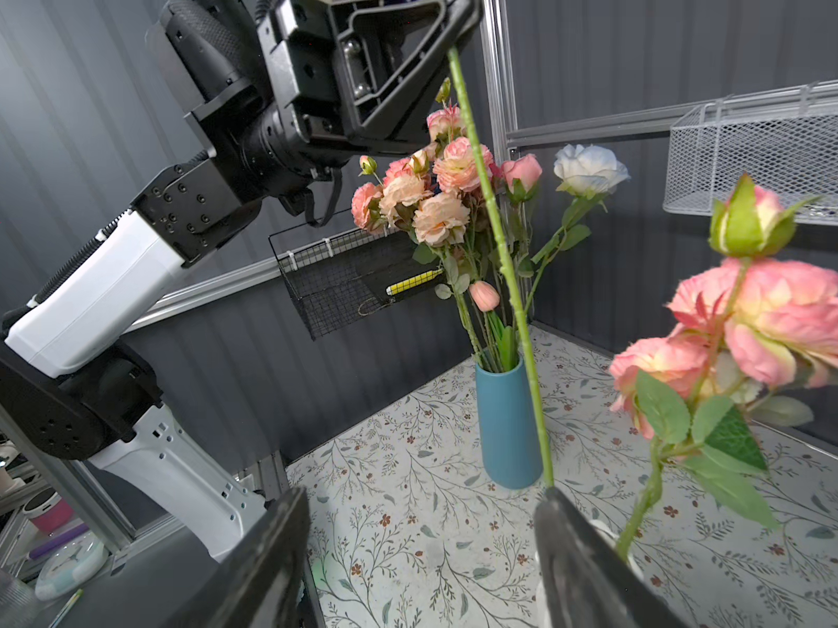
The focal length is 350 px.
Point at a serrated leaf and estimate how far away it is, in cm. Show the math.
Location: (663, 406)
Opposite edges: (645, 414), (678, 394)
Size in the image = sqrt((678 - 645)**2 + (414 - 394)**2) = 39 px
Actual size ~ 2.1 cm
Distance from the camera = focal length * actual size / size in the image = 350 * 2.1 / 39 = 18.8 cm
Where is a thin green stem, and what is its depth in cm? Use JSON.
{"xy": [453, 53], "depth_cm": 17.3}
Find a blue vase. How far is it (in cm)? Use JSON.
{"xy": [509, 443], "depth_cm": 53.8}
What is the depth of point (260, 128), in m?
0.25
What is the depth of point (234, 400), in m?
0.72
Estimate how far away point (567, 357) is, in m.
0.84
